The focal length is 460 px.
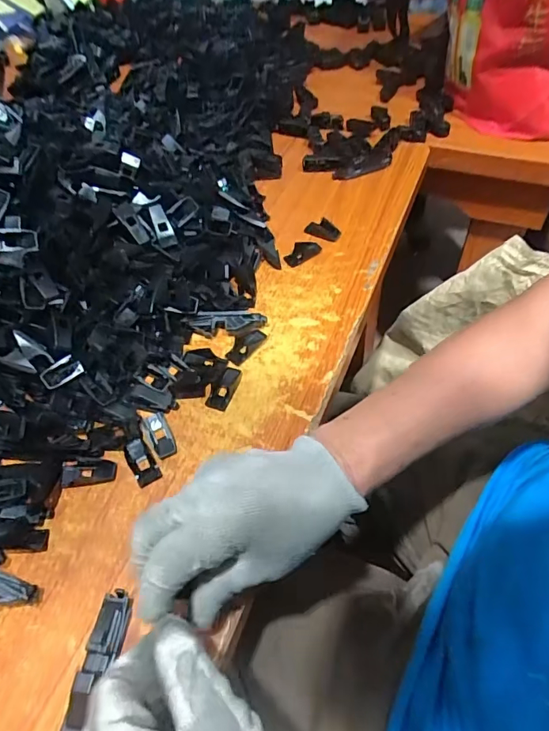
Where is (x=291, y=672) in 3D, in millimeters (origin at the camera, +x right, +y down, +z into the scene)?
(14, 236, 354)

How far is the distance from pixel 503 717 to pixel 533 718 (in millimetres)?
22

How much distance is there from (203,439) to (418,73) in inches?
29.12

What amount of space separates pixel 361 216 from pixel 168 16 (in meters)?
0.63

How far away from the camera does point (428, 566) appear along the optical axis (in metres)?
0.41

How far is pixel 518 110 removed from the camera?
61.1cm

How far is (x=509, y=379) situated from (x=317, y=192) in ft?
1.21

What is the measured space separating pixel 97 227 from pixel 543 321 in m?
0.38

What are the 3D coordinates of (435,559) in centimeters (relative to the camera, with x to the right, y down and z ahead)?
(14.8, 17.7, 41.2)

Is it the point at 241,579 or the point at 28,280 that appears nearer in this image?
the point at 241,579

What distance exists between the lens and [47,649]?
30.3 cm

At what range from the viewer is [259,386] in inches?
16.10

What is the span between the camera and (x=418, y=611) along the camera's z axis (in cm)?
36.3

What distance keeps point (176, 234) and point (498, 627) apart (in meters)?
0.42

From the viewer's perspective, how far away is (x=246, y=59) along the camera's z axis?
73.7 cm

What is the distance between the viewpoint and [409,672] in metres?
0.33

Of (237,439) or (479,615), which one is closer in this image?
(479,615)

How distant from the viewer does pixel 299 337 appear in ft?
1.45

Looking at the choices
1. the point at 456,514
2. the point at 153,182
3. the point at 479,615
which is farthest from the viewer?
the point at 153,182

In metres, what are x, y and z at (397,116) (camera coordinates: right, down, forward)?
(0.184, -0.371, 0.677)

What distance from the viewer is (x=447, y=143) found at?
2.086 ft

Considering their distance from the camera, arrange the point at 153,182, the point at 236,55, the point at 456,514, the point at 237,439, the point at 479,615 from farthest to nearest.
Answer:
the point at 236,55, the point at 153,182, the point at 456,514, the point at 237,439, the point at 479,615

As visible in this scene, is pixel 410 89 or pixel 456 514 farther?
pixel 410 89
